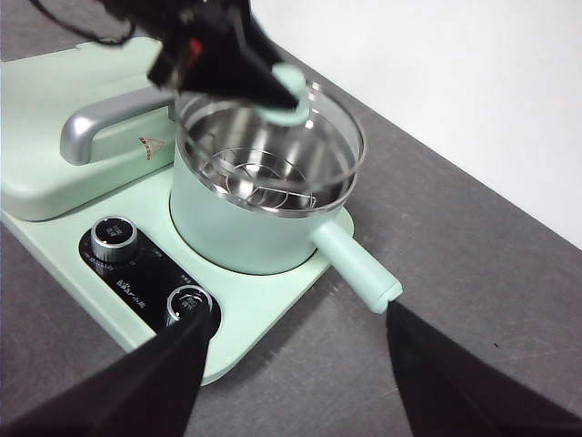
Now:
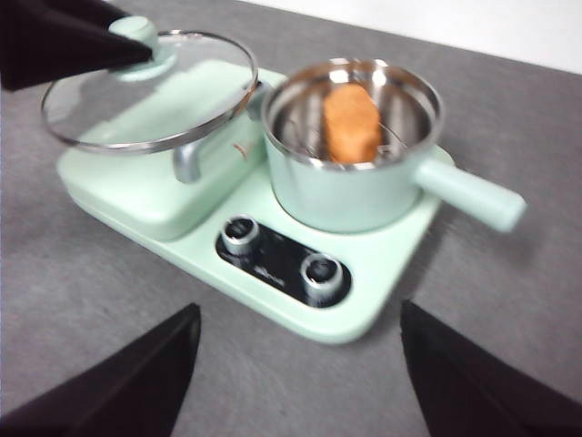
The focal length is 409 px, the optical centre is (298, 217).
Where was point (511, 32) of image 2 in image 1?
[436, 126]
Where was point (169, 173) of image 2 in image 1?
[55, 146]
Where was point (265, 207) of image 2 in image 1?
[154, 216]
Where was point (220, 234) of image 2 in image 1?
[90, 231]
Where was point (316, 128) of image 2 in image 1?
[233, 152]
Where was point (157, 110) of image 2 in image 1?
[67, 72]
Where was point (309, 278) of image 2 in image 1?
[173, 308]
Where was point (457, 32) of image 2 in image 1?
[393, 109]
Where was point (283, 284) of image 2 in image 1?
[142, 307]
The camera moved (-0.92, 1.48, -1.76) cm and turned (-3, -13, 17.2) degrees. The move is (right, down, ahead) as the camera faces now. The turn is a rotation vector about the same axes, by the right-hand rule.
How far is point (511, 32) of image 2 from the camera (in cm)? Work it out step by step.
In image 1: (436, 126)
Lens distortion: small
Without the rotation = (436, 126) rotated by (3, 13, -17.2) degrees = (509, 36)
Shift in y = 36 - 32 = 4 px, too small to triangulate
Estimated depth: about 63.7 cm
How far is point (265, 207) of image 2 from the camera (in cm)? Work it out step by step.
In image 1: (154, 216)
Lens distortion: small
Without the rotation = (154, 216) rotated by (3, 13, -17.2) degrees = (254, 222)
Shift in y = 222 - 207 = 15 px
Pixels from centre = 222 - 217 = 5 px
Depth = (focal length * move down - pixels from centre * move ahead) / shift = (409 * 1.48 - 5 * (-1.76)) / 15 = (605.32 - (-8.8)) / 15 = 614.12 / 15 = 40.9 cm
